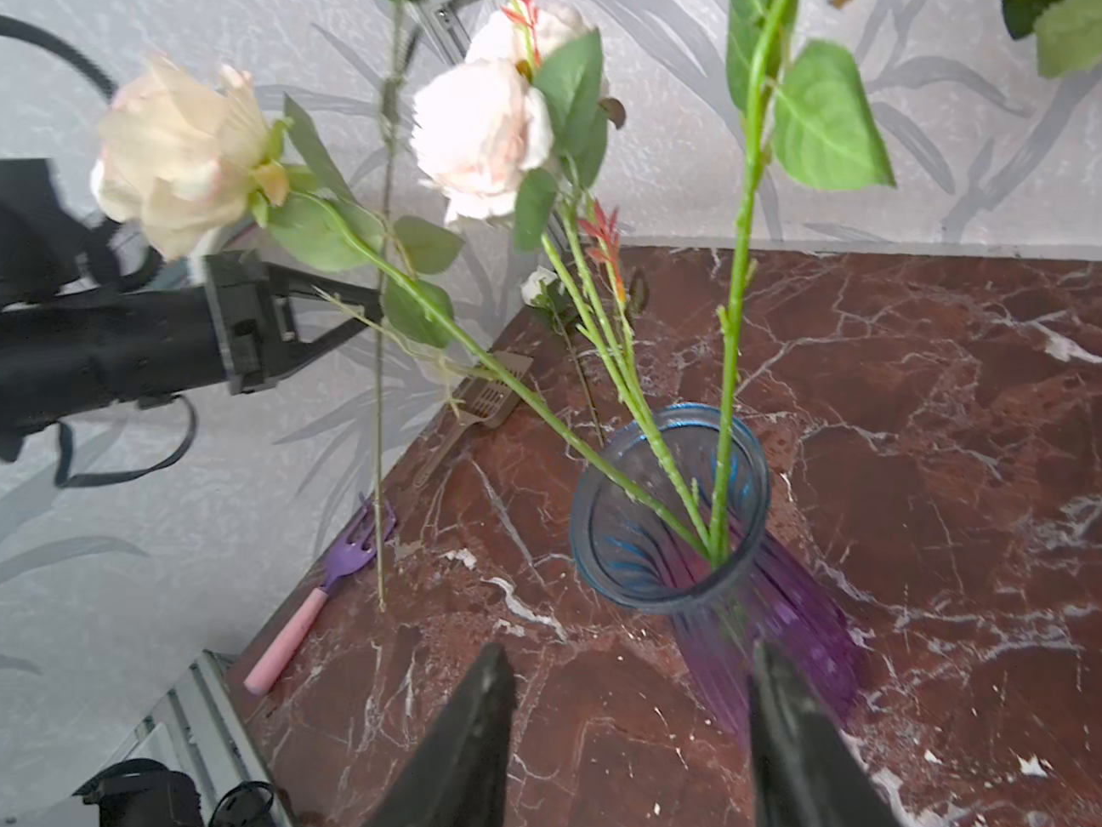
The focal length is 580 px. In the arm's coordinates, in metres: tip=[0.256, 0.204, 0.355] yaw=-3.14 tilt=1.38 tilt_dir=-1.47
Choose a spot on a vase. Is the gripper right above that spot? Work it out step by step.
Vase: at (673, 522)
Where the gripper would land: below the picture
Gap right in the picture ≈ -0.044 m
Gap up in the picture ≈ 0.139 m
Picture right, in the arm's axes = (cos(yaw), sin(yaw)) = (cos(-3.14), sin(-3.14)) = (-1.000, -0.002)
Picture up, in the arm's axes = (-sin(yaw), cos(yaw)) = (0.002, -1.000)
Move = gap right × picture right + gap up × picture up = -0.044 × (-1.000, -0.002) + 0.139 × (0.002, -1.000) = (0.044, -0.139) m
New position = tip + move = (0.256, 0.204) + (0.044, -0.139) = (0.300, 0.065) m
Distance to move = √(0.044² + (-0.139)²) = 0.146 m
Lined up (within 0.02 m)? 0.146 ≥ 0.02, so no
